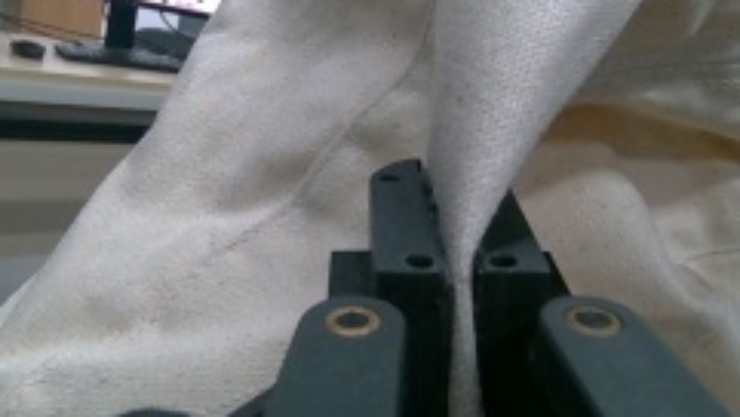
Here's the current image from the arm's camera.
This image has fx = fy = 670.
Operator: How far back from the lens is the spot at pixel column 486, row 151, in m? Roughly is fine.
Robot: Around 0.09 m
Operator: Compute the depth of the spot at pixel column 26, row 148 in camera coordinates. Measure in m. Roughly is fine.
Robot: Around 1.37 m
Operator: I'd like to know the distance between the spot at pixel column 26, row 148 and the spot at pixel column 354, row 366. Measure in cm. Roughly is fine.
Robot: Around 150 cm
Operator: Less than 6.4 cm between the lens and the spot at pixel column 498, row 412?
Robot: Nope
